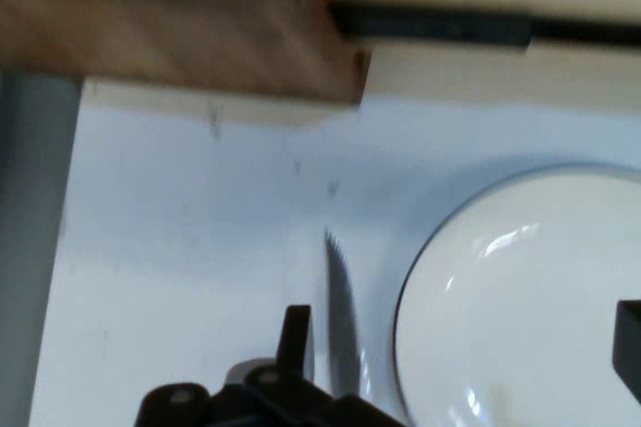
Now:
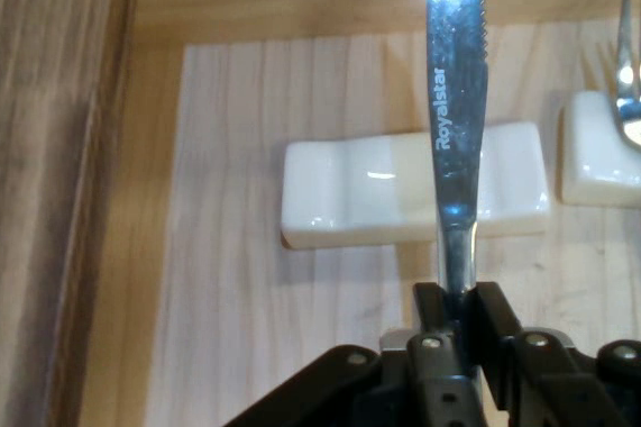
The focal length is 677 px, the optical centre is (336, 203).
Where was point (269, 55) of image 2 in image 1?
out of view
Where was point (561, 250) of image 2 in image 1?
out of view
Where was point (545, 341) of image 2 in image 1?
on the gripper
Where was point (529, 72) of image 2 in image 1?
out of view
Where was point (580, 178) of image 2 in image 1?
out of view
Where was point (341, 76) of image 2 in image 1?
out of view
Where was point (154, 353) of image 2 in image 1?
out of view
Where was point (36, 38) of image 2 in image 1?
out of view
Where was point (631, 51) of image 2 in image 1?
out of view
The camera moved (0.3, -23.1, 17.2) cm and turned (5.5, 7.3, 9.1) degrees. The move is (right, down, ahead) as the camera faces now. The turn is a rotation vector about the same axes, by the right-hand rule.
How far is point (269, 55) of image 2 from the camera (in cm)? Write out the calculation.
In image 1: out of view, so can't triangulate
Depth: about 32.0 cm
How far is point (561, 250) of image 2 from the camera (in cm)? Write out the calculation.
In image 1: out of view, so can't triangulate
Depth: about 26.9 cm
